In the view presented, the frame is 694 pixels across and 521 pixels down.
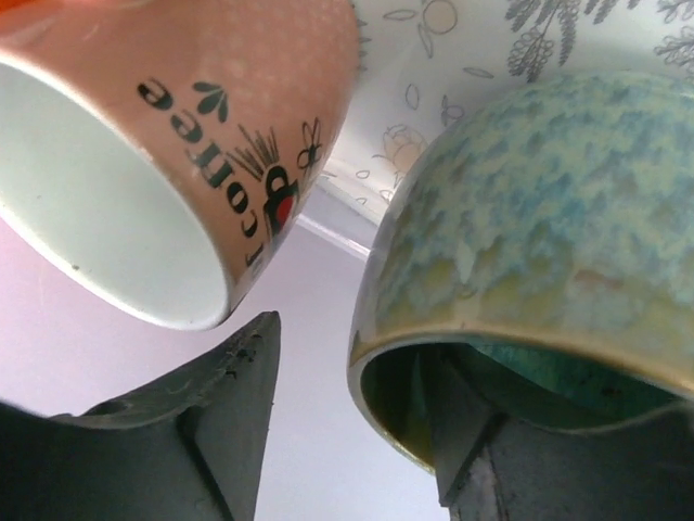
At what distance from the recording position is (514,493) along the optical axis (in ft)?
0.20

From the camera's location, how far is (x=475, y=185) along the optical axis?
0.291 ft

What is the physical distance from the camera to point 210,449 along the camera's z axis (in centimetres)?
7.6

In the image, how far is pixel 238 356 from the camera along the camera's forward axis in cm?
10.3

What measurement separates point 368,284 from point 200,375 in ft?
0.13

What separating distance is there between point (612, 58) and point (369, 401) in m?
0.10

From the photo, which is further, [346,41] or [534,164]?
[346,41]

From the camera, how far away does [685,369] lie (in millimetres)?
61

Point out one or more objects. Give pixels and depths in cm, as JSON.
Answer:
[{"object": "speckled green mug", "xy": [598, 206], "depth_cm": 7.4}]

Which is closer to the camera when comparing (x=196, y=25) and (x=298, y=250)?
(x=196, y=25)

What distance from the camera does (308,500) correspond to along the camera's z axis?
228 mm

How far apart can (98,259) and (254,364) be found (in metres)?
0.05

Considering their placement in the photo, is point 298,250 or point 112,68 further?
point 298,250

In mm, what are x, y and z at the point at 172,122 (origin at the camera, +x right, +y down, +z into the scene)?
(-27, -22, 73)

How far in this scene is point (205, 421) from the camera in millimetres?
74

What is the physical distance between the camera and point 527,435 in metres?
0.06

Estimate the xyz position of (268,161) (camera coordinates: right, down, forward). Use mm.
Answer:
(-15, -19, 89)

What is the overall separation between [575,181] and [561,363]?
0.10 metres
